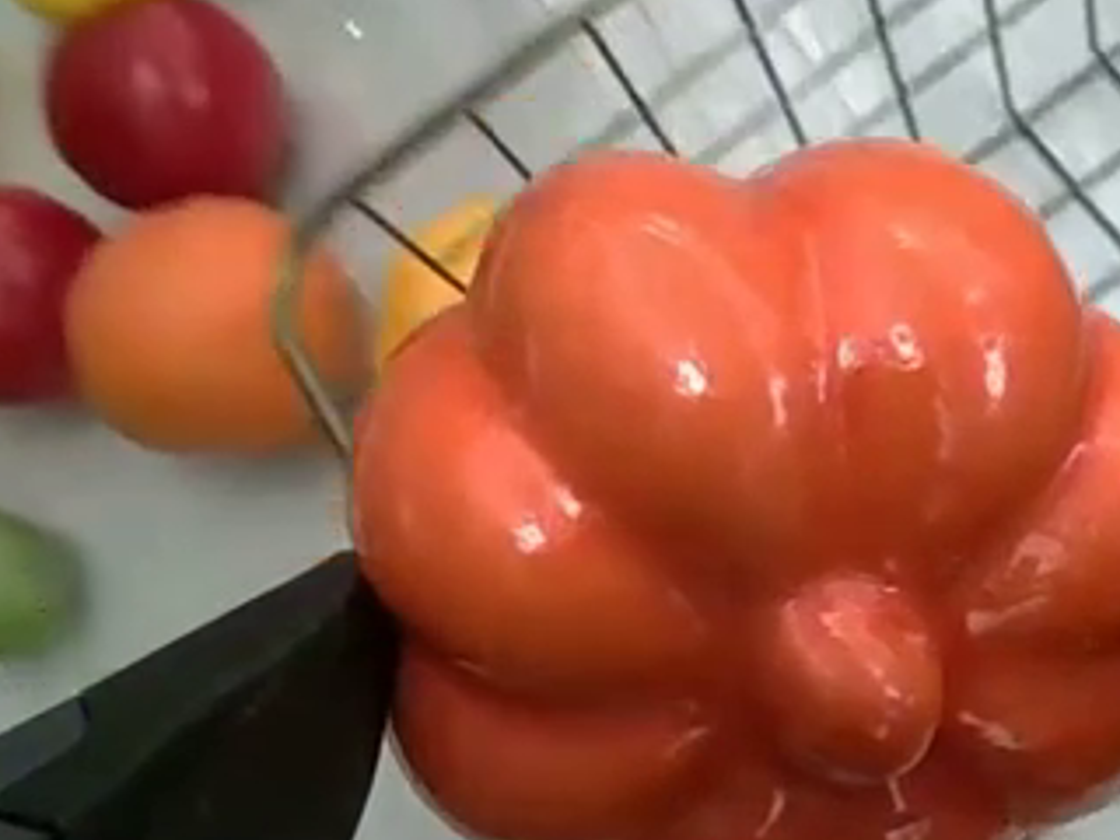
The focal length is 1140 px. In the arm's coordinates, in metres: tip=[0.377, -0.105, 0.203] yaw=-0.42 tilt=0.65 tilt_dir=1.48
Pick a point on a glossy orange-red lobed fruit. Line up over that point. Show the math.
Glossy orange-red lobed fruit: at (785, 523)
Going straight down, the gripper lands at: (783, 600)
Error right in the image ≈ 0.004 m
Error up in the image ≈ 0.004 m
Image right, in the arm's axes = (cos(yaw), sin(yaw)) = (cos(-0.42), sin(-0.42)) = (0.913, -0.408)
Image up, in the arm's axes = (-sin(yaw), cos(yaw)) = (0.408, 0.913)
Move = error right · image right + error up · image up = 0.004 · (0.913, -0.408) + 0.004 · (0.408, 0.913) = (0.005, 0.002) m
New position = tip + move = (0.377, -0.105) + (0.005, 0.002) = (0.382, -0.103) m
Length of the move = √(0.005² + 0.002²) = 0.005 m
Lined up before moving (within 0.02 m)? 0.005 < 0.02, so yes
